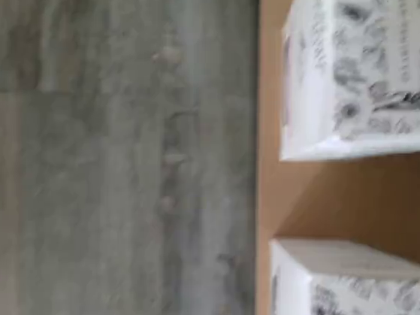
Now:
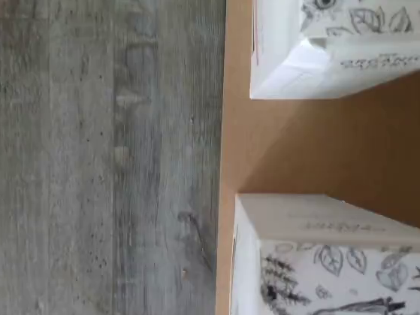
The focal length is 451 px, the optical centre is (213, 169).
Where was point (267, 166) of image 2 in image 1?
[297, 215]
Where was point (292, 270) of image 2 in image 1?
[335, 296]
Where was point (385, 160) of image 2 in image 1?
[395, 209]
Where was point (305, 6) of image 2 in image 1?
[335, 115]
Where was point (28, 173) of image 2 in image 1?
[89, 222]
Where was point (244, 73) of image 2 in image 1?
[275, 138]
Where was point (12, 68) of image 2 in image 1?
[78, 134]
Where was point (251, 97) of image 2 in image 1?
[281, 159]
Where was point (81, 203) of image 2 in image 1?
[134, 247]
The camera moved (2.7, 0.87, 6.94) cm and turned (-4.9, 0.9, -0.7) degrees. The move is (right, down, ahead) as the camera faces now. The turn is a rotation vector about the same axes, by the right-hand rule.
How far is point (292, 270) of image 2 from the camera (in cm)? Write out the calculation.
In image 1: (335, 296)
Lens distortion: small
Corrected for the turn = (335, 296) rotated by (4.9, -0.9, 0.7) degrees = (324, 256)
Disparity in x = 324 - 292 = 32 px
Pixels from centre = 324 - 213 = 111 px
Depth = (focal length × move right - pixels from centre × move ahead) / disparity = (451 × 2.7 - 111 × 6.94) / 32 = (1217.7 - 770.34) / 32 = 447.36 / 32 = 14.0 cm
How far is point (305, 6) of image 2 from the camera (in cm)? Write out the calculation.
In image 1: (335, 115)
Lens distortion: small
Corrected for the turn = (335, 115) rotated by (4.9, -0.9, 0.7) degrees = (330, 77)
Disparity in y = 77 - 6 = 71 px
Pixels from centre = 77 - 169 = -92 px
Depth = (focal length × move down - pixels from centre × move ahead) / disparity = (451 × 0.87 - (-92) × 6.94) / 71 = (392.37 - (-638.48)) / 71 = 1030.85 / 71 = 14.5 cm
